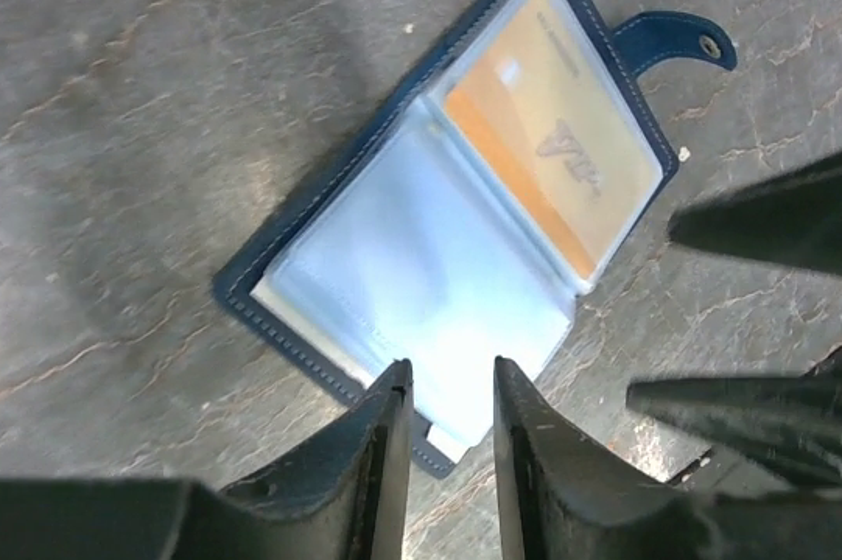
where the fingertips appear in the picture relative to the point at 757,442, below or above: above
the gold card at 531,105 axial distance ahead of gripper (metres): 0.095
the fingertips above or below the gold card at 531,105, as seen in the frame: below
